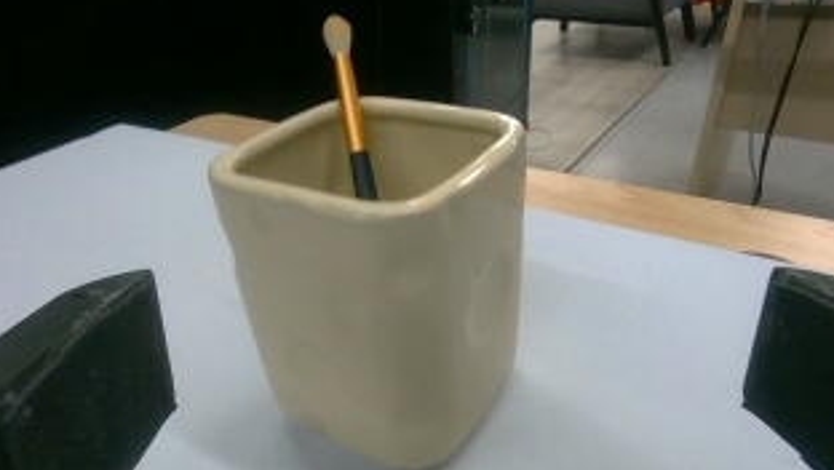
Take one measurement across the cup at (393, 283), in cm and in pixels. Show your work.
Actual size ~ 9.5 cm
Edges: (239, 283), (519, 283)
Apparent size = 519 - 239 = 280 px
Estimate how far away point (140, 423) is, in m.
0.079
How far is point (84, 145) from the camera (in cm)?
50.9
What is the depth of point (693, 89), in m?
2.612
